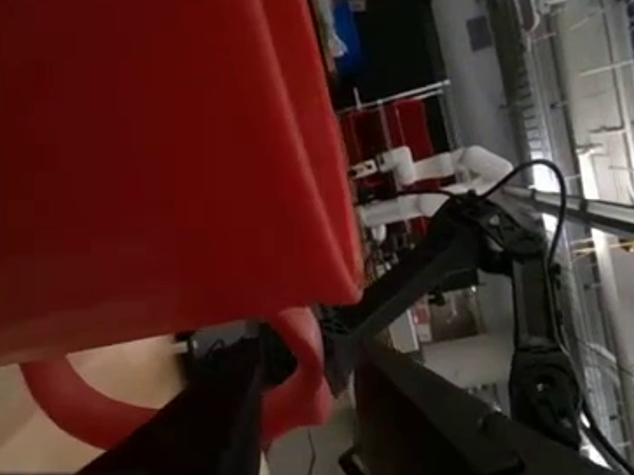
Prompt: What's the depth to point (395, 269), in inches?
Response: 26.0 in

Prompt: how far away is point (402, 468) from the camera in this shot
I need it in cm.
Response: 7.9 cm

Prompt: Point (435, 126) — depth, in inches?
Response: 157.6 in

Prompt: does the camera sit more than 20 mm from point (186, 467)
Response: Yes

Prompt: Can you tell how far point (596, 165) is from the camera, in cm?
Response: 383.7 cm

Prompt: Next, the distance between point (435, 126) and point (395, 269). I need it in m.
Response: 3.508 m

